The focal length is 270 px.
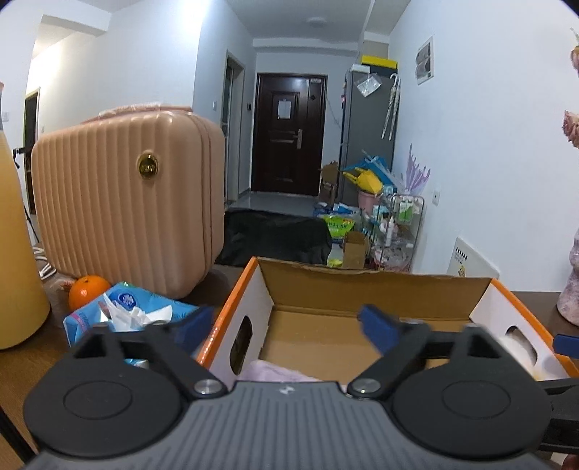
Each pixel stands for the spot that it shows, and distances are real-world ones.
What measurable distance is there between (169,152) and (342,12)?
3517mm

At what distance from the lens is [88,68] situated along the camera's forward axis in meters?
2.039

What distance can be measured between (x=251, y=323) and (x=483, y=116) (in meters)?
1.356

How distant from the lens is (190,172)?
0.887 feet

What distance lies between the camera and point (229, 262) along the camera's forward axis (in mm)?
1142

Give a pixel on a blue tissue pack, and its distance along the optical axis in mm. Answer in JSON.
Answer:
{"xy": [130, 315], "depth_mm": 194}

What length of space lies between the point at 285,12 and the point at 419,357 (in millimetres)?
3838

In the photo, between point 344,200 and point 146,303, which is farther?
point 344,200

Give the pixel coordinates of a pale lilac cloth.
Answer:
(275,372)

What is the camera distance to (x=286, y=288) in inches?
12.83

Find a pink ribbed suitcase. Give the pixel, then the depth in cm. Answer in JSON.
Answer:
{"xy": [127, 203], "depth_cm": 26.8}

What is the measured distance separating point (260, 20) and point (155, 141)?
12.834 feet

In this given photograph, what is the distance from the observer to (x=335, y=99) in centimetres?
389.3

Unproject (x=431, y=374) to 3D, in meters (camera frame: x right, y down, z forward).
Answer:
(0.038, 0.035, 0.058)

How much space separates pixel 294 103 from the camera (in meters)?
4.014

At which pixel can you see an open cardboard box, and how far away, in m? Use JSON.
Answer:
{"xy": [362, 286], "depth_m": 0.315}

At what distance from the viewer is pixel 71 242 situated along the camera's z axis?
0.295 m

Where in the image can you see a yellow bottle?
[18,253]

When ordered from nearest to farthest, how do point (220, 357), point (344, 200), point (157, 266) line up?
point (220, 357)
point (157, 266)
point (344, 200)

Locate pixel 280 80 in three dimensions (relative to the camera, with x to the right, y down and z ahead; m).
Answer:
(-0.128, -2.643, 3.896)

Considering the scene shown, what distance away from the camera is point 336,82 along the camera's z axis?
148.62 inches

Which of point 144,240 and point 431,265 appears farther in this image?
point 431,265
